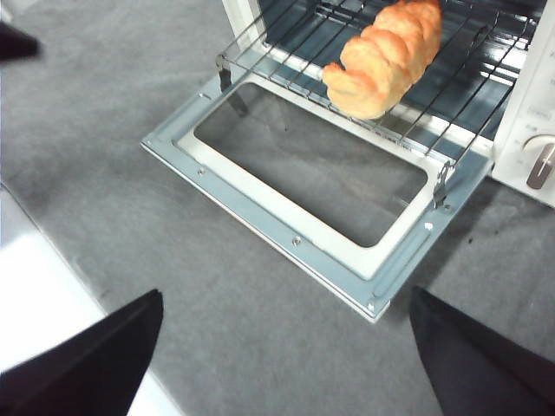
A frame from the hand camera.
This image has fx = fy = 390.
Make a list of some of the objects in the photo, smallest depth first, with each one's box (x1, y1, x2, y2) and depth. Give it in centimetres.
1. braided bread loaf: [323, 0, 441, 119]; 29.0 cm
2. white toaster oven: [142, 0, 555, 322]; 37.2 cm

